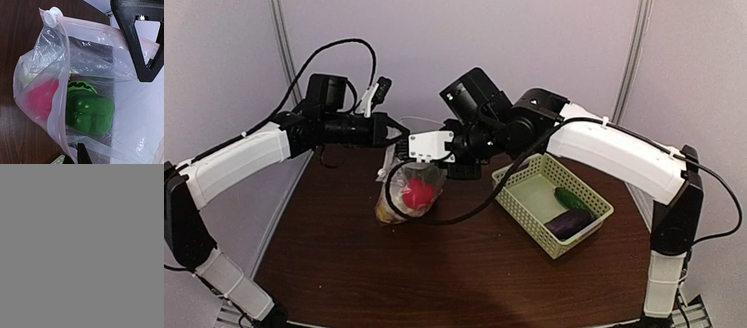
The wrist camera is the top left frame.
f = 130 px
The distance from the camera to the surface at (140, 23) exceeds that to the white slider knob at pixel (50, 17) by 461 millimeters.
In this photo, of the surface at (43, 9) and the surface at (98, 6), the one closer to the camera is the surface at (43, 9).
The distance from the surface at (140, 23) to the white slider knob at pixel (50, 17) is 611 millimeters.
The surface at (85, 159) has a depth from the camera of 68 millimeters.
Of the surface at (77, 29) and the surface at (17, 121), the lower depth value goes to the surface at (77, 29).
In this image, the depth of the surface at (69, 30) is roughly 93 millimeters.
